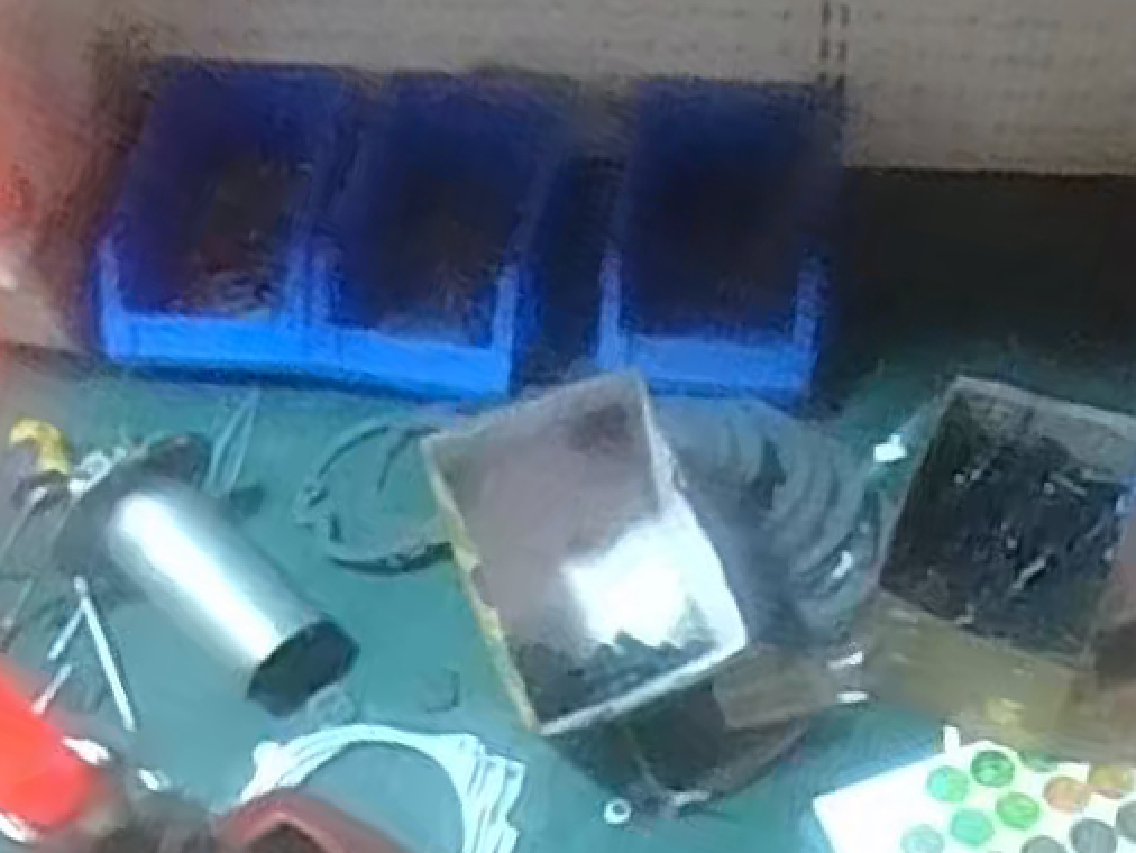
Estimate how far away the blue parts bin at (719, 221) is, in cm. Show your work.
Edge pixels: (742, 81), (703, 391)
Actual size: about 16.8 cm
Size in the image = sqrt((742 - 703)^2 + (391 - 81)^2) = 312 px
Focal length: about 1610 px
Depth = focal length * actual size / size in the image = 1610 * 16.8 / 312 = 86.7 cm
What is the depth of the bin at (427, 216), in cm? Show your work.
Edge pixels: (476, 77), (405, 388)
Actual size: about 17.6 cm
Size in the image = sqrt((476 - 405)^2 + (388 - 77)^2) = 319 px
Depth = focal length * actual size / size in the image = 1610 * 17.6 / 319 = 88.8 cm
